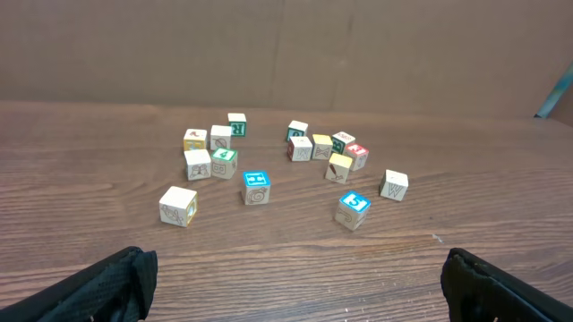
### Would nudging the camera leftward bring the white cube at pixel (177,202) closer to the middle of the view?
yes

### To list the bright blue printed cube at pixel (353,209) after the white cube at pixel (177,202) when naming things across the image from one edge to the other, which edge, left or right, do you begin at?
left

